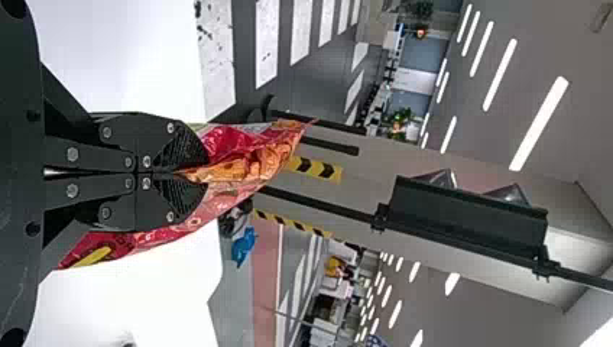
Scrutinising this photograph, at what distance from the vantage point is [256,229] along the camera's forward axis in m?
3.318

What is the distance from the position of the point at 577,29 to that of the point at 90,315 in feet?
15.125

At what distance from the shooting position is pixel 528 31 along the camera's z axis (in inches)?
184.04

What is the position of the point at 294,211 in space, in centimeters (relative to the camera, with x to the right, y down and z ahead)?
(-10.9, 34.9, 276.0)

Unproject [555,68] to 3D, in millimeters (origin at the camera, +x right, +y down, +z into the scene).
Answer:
(2830, -1177, 3526)

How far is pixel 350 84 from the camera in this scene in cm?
668.5

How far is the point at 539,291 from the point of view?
2.358 metres

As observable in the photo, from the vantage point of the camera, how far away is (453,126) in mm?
7874

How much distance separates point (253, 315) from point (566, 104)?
4281 millimetres

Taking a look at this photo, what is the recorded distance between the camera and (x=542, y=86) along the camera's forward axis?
3.731 m

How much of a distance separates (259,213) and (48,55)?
267.0cm

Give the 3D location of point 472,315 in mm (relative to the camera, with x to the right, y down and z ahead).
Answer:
(2171, 1892, 4082)

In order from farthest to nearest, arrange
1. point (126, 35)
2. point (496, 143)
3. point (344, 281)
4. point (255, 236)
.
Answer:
point (344, 281), point (496, 143), point (255, 236), point (126, 35)

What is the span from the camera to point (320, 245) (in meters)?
8.079

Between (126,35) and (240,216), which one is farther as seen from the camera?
(240,216)

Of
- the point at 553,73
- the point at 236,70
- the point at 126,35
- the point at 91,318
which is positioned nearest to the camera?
the point at 126,35

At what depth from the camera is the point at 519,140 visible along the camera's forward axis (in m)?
3.936

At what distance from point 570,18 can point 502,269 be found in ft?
10.215

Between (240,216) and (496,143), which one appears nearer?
(240,216)

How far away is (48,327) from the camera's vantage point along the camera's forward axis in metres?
0.376

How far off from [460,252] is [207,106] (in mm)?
2128

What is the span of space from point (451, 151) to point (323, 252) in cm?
426.0

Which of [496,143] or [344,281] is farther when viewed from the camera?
[344,281]
